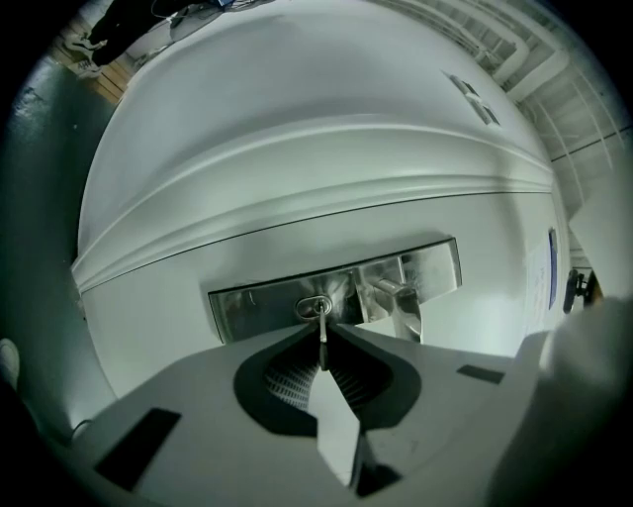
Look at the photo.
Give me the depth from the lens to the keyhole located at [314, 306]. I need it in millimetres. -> 153
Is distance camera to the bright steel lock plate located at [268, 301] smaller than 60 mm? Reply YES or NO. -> NO.
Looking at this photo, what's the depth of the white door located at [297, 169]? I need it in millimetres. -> 151
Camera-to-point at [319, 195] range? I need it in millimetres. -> 160
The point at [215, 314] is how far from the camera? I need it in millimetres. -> 158
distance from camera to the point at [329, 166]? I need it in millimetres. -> 152
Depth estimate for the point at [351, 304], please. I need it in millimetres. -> 153
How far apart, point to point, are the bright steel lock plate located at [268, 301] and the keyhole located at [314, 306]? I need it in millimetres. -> 50
